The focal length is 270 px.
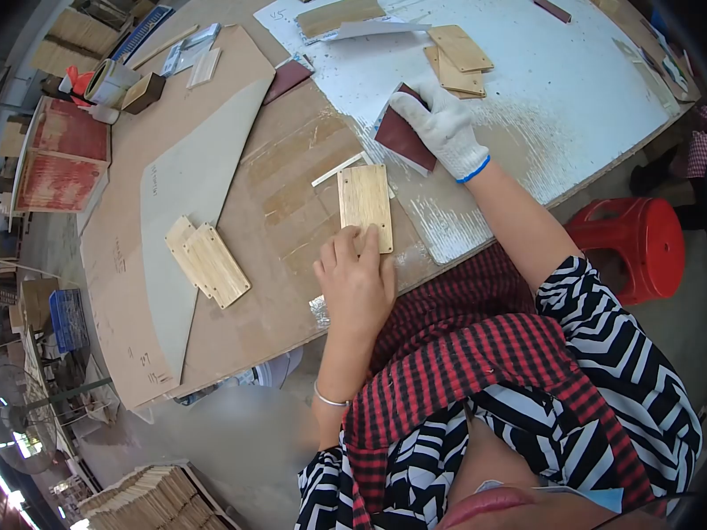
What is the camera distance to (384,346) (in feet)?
1.465

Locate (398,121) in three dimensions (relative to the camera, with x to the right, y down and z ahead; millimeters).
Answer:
(52, -161, 273)

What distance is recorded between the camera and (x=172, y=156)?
0.429m

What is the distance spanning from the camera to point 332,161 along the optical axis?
1.213 ft

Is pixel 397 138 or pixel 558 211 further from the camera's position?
pixel 558 211

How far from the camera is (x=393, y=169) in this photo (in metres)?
0.346

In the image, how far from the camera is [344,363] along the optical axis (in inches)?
11.49

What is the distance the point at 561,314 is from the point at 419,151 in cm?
24.7

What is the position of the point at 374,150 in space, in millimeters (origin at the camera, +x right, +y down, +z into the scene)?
(30, -157, 350)

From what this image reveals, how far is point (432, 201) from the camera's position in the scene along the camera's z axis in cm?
33.7

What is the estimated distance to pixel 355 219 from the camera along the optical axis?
35.0cm

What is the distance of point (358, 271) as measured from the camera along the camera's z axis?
0.952 feet

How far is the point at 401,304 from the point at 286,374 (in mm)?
615

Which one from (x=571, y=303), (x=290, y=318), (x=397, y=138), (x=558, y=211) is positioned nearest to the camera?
(x=571, y=303)

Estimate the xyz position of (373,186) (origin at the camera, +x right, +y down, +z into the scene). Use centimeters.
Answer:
(2.7, -10.2, 34.5)

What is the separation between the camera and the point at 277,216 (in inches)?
15.04

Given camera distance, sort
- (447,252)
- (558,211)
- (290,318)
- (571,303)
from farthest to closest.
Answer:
(558,211)
(290,318)
(447,252)
(571,303)

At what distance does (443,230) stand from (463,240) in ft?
0.098

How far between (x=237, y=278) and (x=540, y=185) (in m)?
0.463

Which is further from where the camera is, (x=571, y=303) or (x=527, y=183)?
(x=527, y=183)

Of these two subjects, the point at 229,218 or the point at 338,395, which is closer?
the point at 338,395

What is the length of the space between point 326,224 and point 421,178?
0.464 feet

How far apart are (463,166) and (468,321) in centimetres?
22.5
